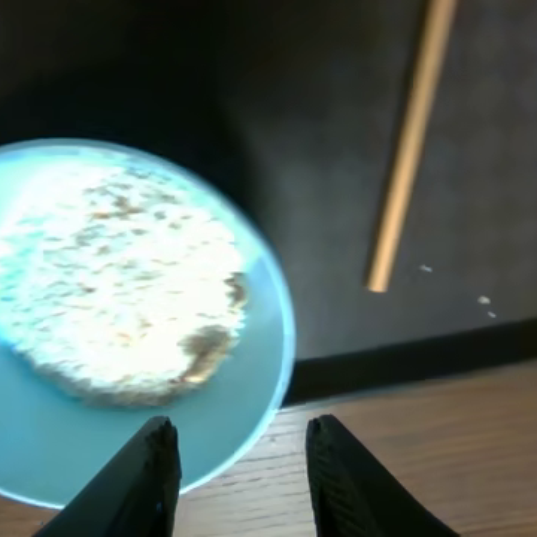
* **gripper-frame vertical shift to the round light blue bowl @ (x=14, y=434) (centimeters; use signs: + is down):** 5.1
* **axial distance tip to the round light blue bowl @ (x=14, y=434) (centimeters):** 5.2
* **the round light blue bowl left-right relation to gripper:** left
